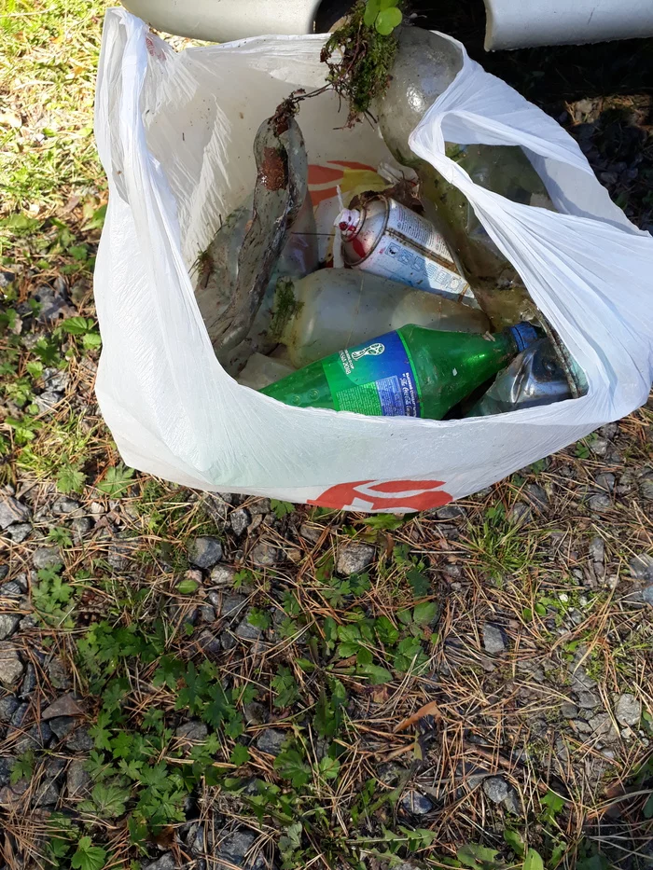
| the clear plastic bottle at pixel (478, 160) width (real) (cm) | 9.0 |
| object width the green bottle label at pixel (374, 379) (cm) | 7.5 |
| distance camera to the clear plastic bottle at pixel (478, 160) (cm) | 76.8 |
